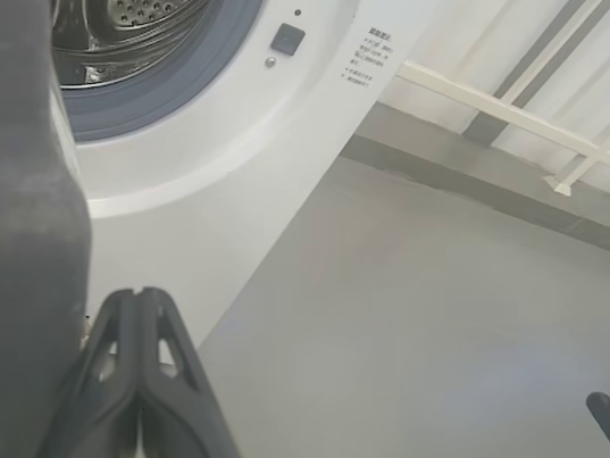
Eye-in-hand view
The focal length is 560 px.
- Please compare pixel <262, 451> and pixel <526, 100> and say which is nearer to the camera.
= pixel <262, 451>
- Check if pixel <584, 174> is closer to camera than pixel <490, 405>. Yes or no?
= No
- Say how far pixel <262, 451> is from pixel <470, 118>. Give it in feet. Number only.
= 4.2
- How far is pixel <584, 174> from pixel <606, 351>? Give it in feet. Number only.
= 2.1
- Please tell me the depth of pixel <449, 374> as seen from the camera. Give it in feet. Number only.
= 3.4
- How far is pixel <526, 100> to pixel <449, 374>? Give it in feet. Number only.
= 3.0
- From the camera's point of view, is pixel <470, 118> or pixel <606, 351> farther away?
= pixel <470, 118>
